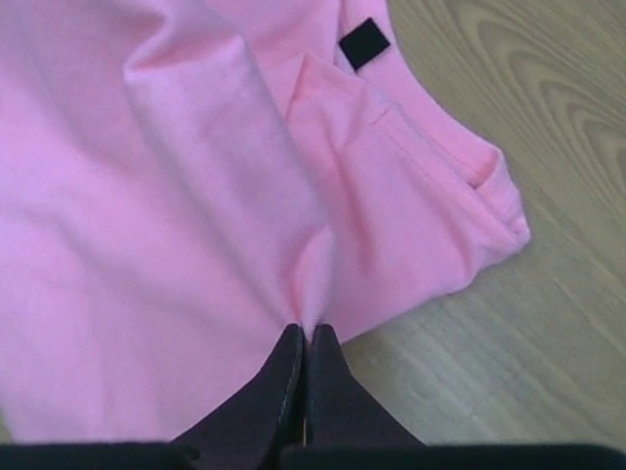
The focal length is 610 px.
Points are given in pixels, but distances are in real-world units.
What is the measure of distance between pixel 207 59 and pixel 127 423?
153 mm

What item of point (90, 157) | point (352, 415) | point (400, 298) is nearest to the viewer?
point (352, 415)

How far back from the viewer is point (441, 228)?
268 mm

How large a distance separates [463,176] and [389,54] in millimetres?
66

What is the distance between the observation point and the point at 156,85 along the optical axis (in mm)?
179

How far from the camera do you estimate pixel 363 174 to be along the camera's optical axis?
0.888ft

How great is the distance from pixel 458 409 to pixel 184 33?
0.195 metres

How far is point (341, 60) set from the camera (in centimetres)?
27.9

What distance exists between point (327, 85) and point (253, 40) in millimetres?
39

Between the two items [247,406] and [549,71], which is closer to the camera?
[247,406]

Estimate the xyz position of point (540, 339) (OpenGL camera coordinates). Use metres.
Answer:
(0.104, -0.048, -0.273)

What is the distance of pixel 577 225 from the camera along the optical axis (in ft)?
0.908

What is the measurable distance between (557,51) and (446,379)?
6.35 inches

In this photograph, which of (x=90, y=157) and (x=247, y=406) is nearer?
(x=247, y=406)

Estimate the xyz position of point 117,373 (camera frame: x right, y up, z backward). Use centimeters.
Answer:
(-8.0, -5.7, -25.0)

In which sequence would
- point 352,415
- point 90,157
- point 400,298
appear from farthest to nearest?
point 400,298 → point 90,157 → point 352,415

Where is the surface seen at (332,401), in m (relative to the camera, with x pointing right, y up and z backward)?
(0.003, -0.026, -0.095)

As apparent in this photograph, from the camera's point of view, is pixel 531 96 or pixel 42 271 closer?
pixel 42 271

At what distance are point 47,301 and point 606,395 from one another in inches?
9.82

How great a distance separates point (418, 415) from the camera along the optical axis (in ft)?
0.892

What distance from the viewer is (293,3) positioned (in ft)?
0.908

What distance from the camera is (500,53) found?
28.4 cm

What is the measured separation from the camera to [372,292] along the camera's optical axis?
0.270m
